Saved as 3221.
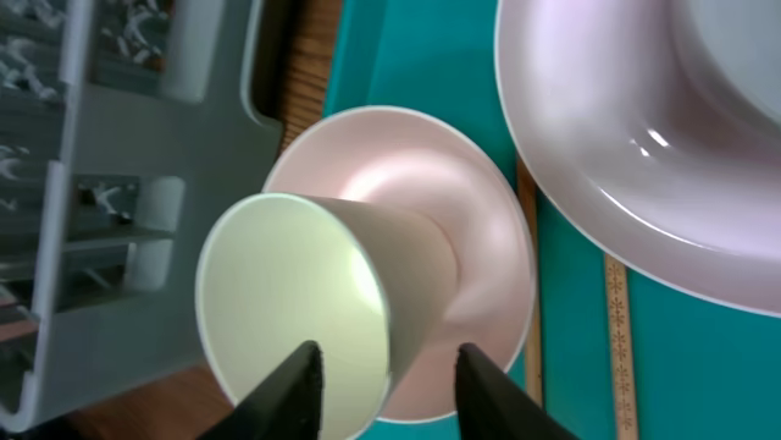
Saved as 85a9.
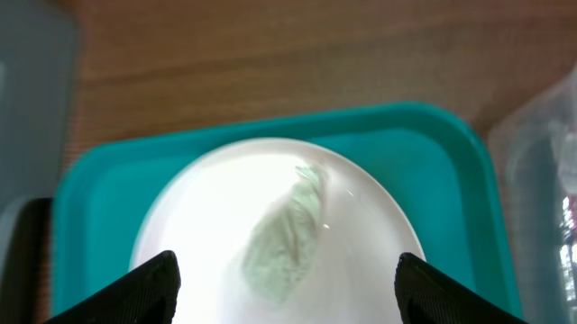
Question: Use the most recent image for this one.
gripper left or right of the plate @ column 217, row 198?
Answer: Right

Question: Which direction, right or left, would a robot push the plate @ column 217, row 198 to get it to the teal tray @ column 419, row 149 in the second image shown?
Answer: Right

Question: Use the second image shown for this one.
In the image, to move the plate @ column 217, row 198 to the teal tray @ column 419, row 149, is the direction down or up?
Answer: Up

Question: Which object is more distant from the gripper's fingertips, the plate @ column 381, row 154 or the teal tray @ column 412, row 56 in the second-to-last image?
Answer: The teal tray

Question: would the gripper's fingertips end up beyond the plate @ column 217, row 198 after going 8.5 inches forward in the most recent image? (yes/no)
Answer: Yes

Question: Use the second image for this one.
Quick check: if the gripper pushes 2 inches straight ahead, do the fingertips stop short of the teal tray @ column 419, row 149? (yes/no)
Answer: Yes

